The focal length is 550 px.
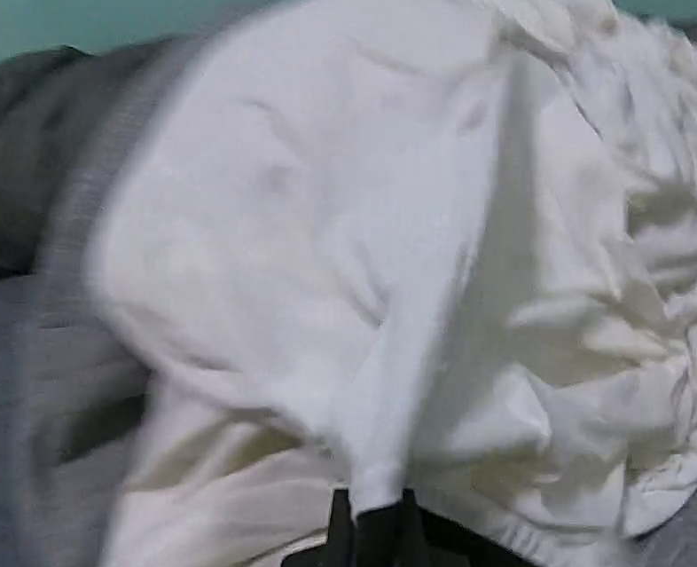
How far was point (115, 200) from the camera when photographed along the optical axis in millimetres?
248

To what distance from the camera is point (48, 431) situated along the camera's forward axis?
0.797ft

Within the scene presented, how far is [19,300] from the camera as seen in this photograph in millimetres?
501

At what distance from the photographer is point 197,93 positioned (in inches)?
10.05

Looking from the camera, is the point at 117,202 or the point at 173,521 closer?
the point at 173,521

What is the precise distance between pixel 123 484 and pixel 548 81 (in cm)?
24.7

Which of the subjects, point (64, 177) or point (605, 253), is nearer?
point (605, 253)

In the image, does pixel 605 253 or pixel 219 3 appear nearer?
pixel 605 253

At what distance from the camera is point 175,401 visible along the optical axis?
0.21 metres

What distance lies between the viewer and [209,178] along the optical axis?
0.23m

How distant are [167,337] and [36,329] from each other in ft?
0.41

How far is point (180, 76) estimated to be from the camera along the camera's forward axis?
11.30 inches

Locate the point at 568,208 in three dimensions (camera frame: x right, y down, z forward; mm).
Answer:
(80, -30, 189)

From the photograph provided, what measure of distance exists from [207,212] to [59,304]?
10.8 cm

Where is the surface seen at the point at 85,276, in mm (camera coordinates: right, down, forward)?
(-128, -7, 244)

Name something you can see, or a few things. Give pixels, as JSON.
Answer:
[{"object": "white shirt", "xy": [371, 221]}]

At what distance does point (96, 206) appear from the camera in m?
0.27

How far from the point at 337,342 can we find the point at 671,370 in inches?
5.37
